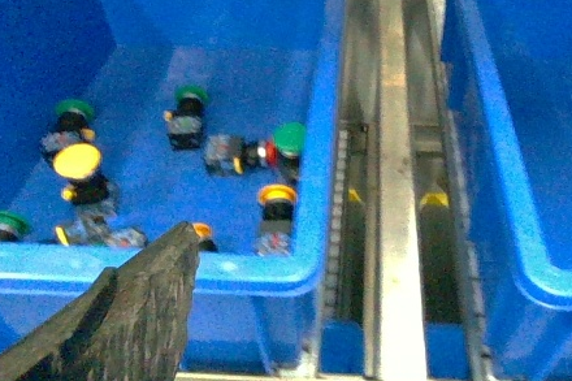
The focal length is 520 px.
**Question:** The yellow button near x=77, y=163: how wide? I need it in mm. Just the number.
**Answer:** 46

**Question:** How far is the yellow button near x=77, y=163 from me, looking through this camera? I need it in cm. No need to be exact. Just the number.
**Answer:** 50

